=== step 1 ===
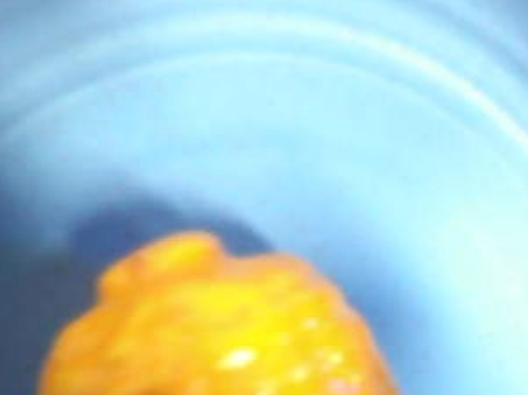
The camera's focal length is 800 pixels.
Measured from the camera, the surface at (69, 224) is 15 centimeters away.
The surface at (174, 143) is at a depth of 16 centimeters.
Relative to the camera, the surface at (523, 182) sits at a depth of 17 centimeters.
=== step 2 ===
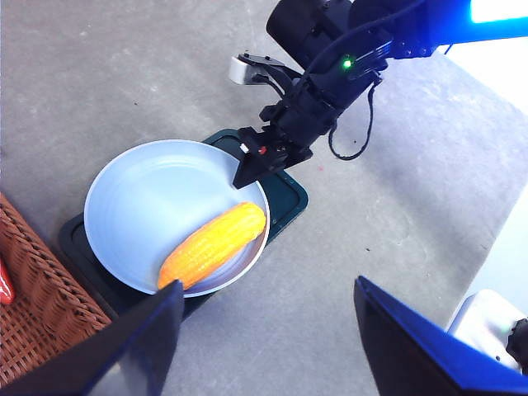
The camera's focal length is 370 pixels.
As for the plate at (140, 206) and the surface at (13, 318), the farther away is the plate at (140, 206).
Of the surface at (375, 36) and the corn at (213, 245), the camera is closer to the surface at (375, 36).
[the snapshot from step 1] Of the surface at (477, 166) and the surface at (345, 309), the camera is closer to the surface at (345, 309).
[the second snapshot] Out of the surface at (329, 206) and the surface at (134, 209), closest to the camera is the surface at (134, 209).
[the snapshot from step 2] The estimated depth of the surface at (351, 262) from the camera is 48 centimeters.
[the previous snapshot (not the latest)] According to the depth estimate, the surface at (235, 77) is 16 centimeters from the camera.
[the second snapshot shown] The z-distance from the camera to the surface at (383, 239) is 51 centimeters.
